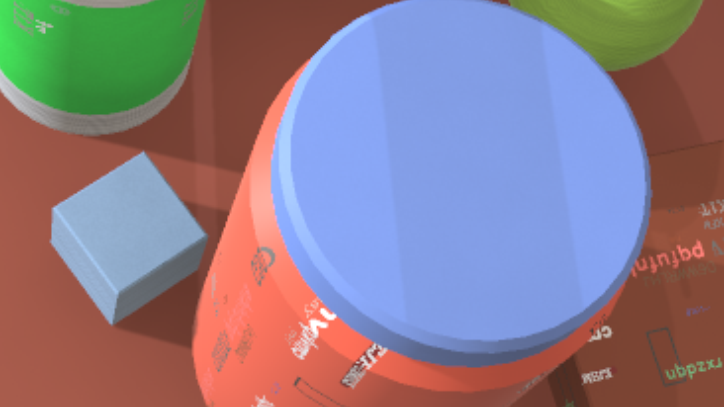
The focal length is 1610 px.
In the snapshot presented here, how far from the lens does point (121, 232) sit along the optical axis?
16.96 inches

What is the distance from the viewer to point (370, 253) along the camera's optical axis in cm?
31.9

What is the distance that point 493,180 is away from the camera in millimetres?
330

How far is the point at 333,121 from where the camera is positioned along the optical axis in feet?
1.074

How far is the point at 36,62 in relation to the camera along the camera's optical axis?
43.2 cm

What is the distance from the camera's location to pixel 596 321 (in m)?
0.344

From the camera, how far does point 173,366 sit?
0.451 metres

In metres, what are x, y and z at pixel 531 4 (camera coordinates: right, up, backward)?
(0.050, 0.059, -0.478)

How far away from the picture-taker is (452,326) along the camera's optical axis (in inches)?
12.47

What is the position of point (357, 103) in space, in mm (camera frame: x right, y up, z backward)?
(-1, 20, -330)

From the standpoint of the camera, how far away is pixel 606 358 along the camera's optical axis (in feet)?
1.478
